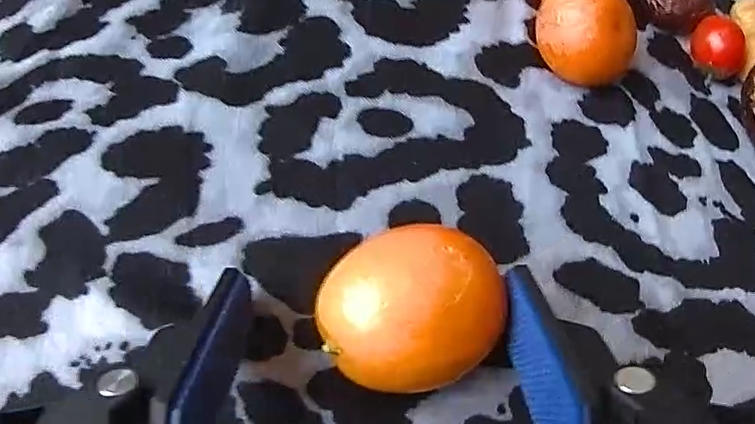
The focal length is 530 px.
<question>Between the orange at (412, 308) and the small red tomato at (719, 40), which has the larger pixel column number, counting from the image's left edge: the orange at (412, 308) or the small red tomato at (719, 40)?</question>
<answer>the small red tomato</answer>
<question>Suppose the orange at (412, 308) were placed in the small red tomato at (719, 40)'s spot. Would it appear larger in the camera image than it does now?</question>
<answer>no</answer>
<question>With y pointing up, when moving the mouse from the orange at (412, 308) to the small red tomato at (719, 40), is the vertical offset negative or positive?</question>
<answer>positive</answer>
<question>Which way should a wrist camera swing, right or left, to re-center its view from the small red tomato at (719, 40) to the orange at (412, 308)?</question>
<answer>left</answer>
